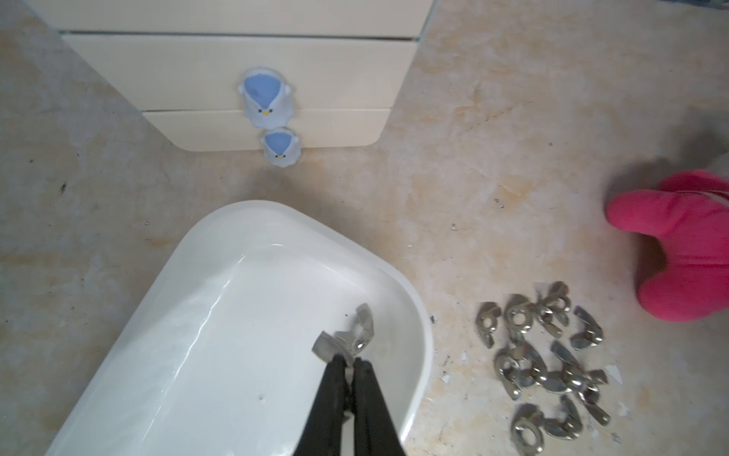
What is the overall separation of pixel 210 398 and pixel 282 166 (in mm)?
173

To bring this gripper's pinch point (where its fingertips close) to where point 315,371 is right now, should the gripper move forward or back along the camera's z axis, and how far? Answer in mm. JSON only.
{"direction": "forward", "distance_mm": 105}

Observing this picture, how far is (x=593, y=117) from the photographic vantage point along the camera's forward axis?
0.28m

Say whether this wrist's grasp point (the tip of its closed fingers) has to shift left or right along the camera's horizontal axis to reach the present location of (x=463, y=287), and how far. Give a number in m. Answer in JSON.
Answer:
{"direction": "right", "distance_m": 0.096}

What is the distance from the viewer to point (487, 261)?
235 millimetres

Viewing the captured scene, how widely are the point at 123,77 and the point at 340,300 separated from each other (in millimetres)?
189

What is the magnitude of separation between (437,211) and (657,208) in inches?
7.27

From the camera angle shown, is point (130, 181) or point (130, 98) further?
point (130, 181)

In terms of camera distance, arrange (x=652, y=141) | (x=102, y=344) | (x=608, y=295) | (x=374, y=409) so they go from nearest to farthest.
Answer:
(x=374, y=409) → (x=102, y=344) → (x=608, y=295) → (x=652, y=141)

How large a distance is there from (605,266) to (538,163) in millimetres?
112

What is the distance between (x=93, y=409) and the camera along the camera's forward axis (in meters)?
0.14

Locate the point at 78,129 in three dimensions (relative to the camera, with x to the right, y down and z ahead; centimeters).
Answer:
(-23.2, -7.7, 21.3)

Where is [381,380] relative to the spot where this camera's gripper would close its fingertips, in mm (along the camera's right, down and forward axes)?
(19, 59, 102)

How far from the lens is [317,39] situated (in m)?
0.13

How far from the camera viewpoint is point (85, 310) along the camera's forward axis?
0.19 metres

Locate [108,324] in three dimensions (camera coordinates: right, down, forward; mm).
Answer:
(-186, 68, 192)

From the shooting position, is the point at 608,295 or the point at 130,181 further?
the point at 608,295

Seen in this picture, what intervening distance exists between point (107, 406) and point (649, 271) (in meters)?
0.45

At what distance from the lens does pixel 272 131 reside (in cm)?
18.8

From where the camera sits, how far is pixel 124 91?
0.15 m

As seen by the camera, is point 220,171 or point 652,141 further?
point 652,141

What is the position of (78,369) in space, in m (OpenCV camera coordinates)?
(-0.202, 0.096, 0.185)

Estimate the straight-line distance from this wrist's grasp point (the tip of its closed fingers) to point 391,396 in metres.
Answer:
0.10

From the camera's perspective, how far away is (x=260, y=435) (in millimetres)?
189

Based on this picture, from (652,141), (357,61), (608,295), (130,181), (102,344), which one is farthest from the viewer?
(652,141)

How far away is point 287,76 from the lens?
0.15 meters

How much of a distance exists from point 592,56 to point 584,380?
1.057 ft
